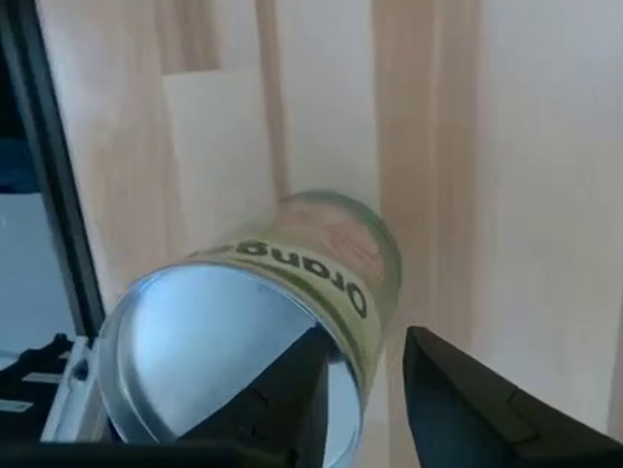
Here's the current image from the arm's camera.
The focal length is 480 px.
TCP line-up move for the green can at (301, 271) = left: 15 millimetres, then up: 19 millimetres
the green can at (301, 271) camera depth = 104 millimetres
